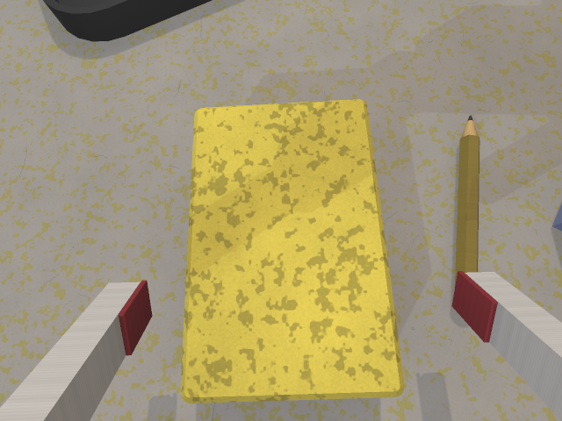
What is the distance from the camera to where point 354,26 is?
192 millimetres

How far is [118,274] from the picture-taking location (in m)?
0.15

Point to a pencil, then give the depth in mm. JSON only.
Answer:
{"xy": [468, 201], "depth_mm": 148}

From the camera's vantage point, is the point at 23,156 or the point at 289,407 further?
the point at 23,156

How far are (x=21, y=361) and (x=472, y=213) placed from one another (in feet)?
0.67

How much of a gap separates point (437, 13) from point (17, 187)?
0.24 meters

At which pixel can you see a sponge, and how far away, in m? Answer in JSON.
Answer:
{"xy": [287, 258], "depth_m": 0.117}

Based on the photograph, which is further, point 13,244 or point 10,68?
point 10,68

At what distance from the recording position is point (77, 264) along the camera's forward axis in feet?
0.51

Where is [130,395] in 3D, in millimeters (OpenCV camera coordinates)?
(-62, 76, 138)

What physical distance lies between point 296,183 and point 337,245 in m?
0.03

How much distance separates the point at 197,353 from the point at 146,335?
0.05 metres

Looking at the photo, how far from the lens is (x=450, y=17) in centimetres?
19.1

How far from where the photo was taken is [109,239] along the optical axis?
0.16 metres

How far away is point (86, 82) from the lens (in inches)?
7.38

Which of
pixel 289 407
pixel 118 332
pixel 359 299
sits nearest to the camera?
pixel 118 332

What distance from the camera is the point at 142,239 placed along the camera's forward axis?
0.16 meters

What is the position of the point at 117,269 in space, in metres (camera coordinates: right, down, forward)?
(-0.075, 0.027, 0.154)

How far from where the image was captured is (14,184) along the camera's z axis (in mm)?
170
